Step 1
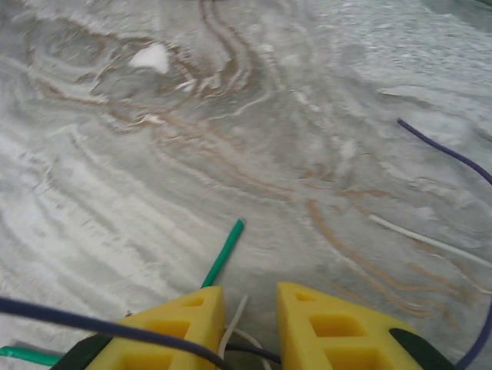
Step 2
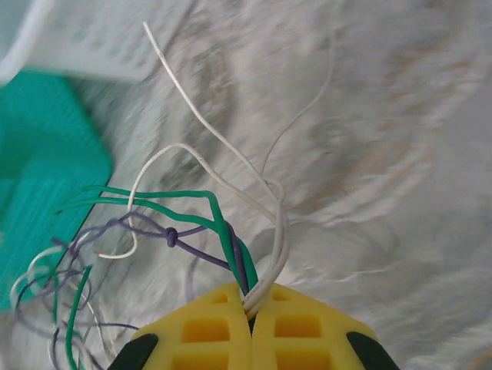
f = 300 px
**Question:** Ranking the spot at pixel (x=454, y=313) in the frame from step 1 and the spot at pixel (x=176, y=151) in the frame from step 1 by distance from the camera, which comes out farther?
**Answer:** the spot at pixel (x=176, y=151) in the frame from step 1

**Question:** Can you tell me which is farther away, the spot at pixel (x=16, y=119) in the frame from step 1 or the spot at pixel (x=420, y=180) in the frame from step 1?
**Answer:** the spot at pixel (x=16, y=119) in the frame from step 1

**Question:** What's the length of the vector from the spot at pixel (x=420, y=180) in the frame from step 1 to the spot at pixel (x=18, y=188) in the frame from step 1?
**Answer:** 6.4 inches

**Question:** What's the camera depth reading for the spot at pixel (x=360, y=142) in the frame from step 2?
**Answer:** 6.2 inches

